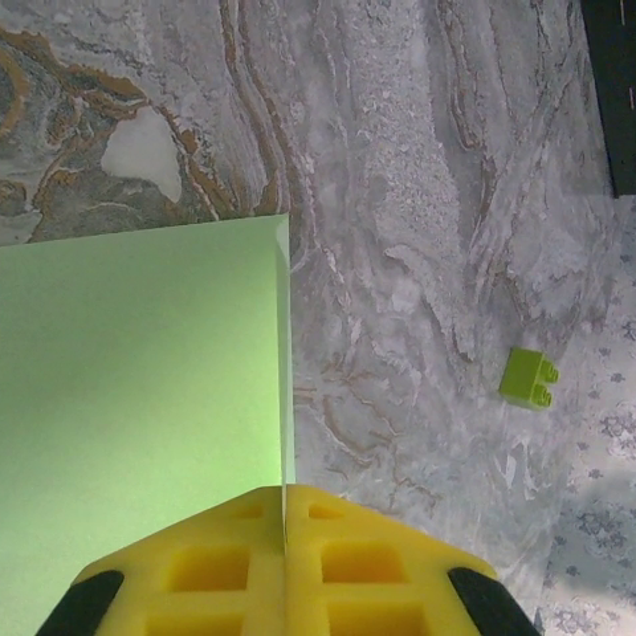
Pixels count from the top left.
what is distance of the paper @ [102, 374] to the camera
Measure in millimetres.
approximately 115 mm

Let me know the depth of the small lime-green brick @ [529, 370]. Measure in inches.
approximately 12.6 in

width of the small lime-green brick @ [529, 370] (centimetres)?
approximately 2.6 cm

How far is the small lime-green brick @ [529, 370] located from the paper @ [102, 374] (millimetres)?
approximately 286 mm

